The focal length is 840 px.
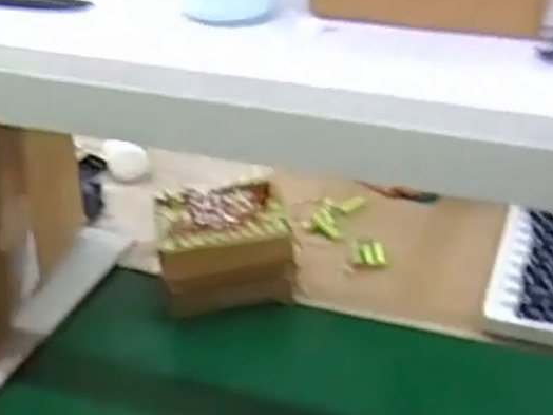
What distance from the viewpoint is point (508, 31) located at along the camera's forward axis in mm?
520

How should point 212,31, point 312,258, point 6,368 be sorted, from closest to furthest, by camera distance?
point 212,31 → point 6,368 → point 312,258

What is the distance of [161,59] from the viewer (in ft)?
1.88

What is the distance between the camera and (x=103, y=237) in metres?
1.22

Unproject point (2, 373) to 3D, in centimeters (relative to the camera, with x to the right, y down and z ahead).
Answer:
(-31.7, 19.2, 101.8)

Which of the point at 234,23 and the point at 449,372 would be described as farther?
the point at 449,372

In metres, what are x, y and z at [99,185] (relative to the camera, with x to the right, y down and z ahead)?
(-0.277, -0.036, 1.347)

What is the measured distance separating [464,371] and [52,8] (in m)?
0.73

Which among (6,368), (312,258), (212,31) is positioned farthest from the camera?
(312,258)

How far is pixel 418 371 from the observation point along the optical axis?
3.679ft

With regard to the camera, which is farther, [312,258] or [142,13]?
[312,258]

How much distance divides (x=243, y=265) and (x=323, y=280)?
0.463 feet

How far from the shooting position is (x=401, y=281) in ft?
3.73

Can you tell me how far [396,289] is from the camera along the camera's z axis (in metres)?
1.14

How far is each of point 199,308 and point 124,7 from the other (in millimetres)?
550

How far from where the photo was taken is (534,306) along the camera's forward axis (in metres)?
1.03

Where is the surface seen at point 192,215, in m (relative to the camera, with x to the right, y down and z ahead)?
(-0.102, 0.010, 1.049)

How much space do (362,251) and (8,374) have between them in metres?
0.47

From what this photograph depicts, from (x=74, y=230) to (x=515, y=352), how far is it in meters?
0.61

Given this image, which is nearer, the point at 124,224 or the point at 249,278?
the point at 249,278

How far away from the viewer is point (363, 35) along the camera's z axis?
545 millimetres

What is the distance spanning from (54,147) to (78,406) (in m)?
0.32

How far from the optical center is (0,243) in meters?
0.96
